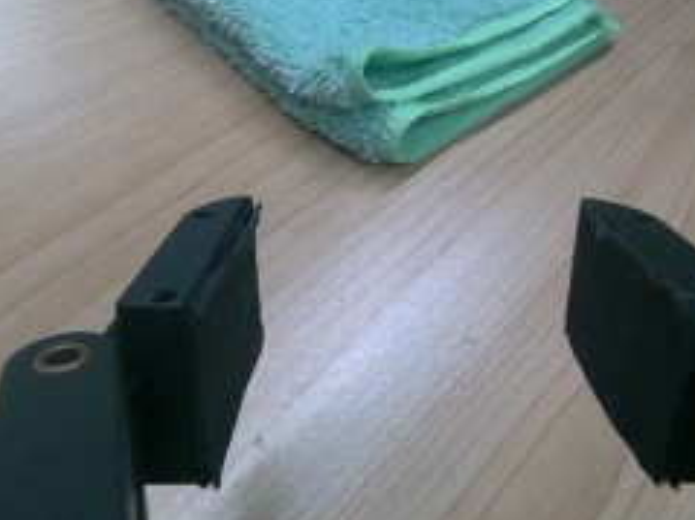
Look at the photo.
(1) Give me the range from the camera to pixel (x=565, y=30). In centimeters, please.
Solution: 21.6
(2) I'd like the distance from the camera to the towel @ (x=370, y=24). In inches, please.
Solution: 8.1
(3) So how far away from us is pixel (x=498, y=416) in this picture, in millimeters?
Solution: 147
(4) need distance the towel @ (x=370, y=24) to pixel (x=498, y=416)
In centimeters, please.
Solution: 13.0
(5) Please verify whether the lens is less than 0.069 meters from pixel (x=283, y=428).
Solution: No.
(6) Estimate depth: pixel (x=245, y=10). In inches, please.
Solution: 8.0
